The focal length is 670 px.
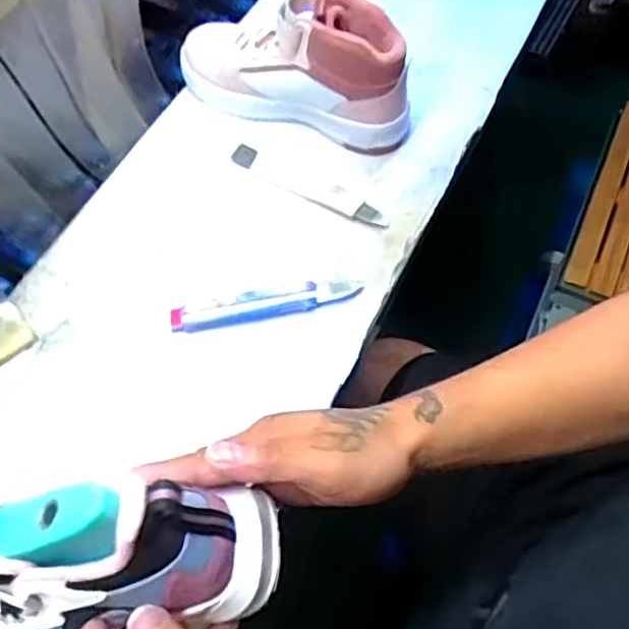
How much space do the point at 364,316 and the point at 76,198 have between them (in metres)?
0.319

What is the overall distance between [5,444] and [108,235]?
199mm

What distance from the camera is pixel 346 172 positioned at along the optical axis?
0.653 metres

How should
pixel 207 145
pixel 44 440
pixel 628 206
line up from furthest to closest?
1. pixel 628 206
2. pixel 207 145
3. pixel 44 440

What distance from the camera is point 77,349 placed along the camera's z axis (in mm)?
569

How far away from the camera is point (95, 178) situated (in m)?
0.682

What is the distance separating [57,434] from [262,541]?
24.9 cm

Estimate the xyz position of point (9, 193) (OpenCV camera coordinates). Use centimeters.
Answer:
(-26.5, -10.5, 59.3)

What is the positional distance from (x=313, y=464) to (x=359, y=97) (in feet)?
1.253

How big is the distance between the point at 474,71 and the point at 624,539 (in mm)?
895

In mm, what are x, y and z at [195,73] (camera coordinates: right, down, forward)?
(-118, -239, 675)

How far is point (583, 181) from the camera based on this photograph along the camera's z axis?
1717 millimetres

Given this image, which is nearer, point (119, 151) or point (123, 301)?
point (123, 301)

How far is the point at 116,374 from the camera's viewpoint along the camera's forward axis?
565mm

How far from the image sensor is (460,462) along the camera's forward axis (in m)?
0.400

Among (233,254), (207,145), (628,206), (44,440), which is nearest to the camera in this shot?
(44,440)

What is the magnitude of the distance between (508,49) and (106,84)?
66.5cm

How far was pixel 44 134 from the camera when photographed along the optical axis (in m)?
0.601

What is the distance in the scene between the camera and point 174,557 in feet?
1.120

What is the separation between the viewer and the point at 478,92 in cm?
111.0

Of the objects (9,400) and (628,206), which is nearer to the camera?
(9,400)

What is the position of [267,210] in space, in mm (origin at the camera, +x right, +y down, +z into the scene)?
(-44, -97, 626)

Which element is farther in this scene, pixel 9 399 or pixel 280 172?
pixel 280 172
